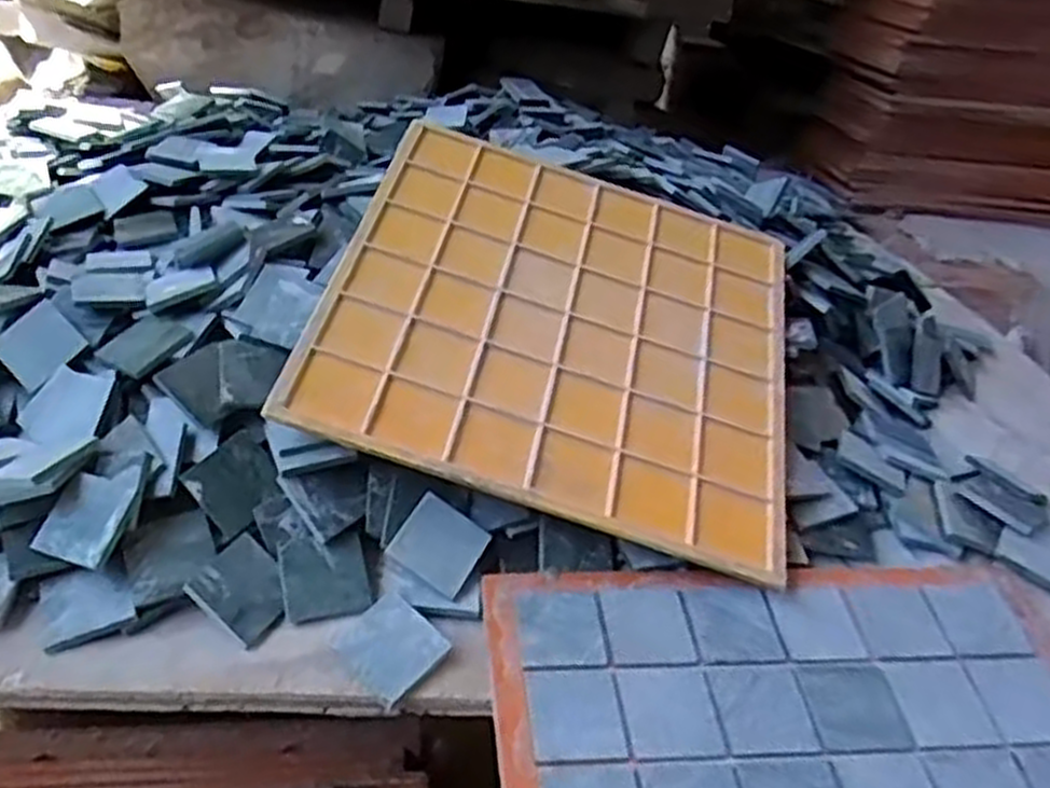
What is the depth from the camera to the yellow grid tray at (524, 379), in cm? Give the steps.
Opposite edges: (267, 395), (787, 569)
Physical span parallel to the image plane ≈ 40.6 cm
Span in the image = √((787 − 267)² + (569 − 395)²) = 548 px
Focal length ≈ 860 px
Distance = focal length × physical span / span in the image = 860 × 40.6 / 548 = 63.7 cm
